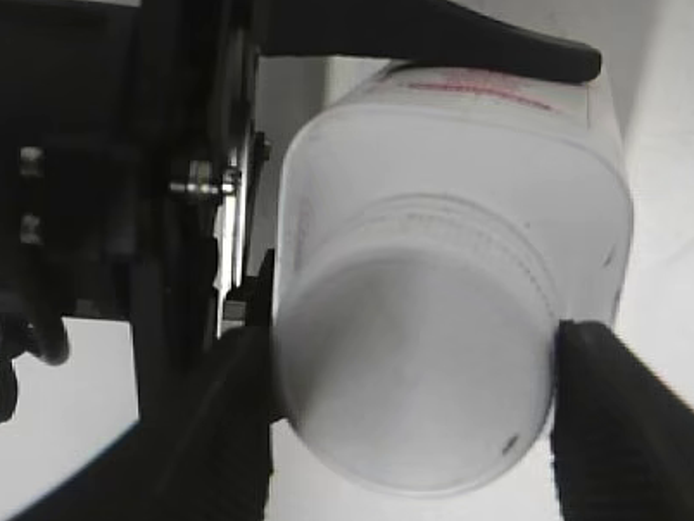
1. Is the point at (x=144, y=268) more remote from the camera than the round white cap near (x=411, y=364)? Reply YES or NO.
YES.
